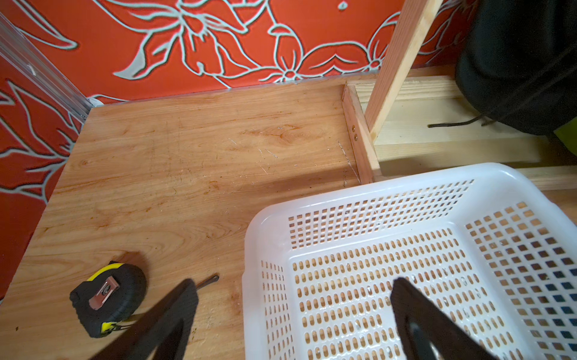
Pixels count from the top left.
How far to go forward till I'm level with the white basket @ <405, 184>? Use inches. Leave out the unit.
5.8
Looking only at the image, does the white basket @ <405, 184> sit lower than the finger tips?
no
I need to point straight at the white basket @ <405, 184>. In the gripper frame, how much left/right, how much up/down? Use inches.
right by 5.3, down by 1.2
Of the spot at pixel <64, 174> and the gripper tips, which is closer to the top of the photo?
the spot at pixel <64, 174>
